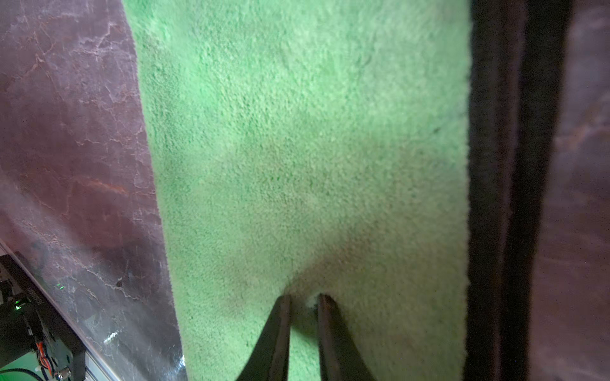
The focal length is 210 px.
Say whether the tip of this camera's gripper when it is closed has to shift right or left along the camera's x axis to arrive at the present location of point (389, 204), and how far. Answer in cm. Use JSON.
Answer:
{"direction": "right", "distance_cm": 3.2}

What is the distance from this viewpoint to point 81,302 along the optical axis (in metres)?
0.221

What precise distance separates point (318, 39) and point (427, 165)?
0.183 feet

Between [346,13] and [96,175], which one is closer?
[346,13]

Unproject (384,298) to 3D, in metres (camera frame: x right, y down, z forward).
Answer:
(0.033, 0.041, 0.086)

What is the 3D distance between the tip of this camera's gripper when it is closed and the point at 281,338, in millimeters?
24

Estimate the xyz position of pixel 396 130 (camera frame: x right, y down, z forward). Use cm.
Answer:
(3.3, -1.8, 7.3)

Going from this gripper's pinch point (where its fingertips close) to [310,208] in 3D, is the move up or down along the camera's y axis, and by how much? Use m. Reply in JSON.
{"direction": "up", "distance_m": 0.043}

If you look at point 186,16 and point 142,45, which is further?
point 142,45

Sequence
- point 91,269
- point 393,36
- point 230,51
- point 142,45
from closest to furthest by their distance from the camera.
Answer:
point 393,36 < point 230,51 < point 142,45 < point 91,269

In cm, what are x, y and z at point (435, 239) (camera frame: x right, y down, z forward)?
(4.8, 1.7, 7.6)

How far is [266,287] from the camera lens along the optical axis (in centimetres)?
10.7

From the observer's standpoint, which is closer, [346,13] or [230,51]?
[346,13]

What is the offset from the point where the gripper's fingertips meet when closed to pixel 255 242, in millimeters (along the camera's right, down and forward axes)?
(-23, -25, 10)

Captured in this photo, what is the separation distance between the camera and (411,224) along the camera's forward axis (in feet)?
0.257

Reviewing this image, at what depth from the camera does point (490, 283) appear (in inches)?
2.82

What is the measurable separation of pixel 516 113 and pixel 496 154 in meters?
0.012

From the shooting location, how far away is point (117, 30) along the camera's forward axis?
129 millimetres

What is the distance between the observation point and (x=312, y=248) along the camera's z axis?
95 mm

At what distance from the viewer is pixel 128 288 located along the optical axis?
0.575 feet

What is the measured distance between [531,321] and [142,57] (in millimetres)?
203

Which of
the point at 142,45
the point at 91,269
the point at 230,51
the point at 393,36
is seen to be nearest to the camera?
the point at 393,36

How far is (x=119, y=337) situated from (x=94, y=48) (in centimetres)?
22.6

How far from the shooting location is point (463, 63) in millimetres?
64

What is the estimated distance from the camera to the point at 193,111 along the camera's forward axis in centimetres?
10.5

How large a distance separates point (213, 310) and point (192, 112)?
104mm

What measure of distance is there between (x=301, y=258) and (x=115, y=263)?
176 millimetres
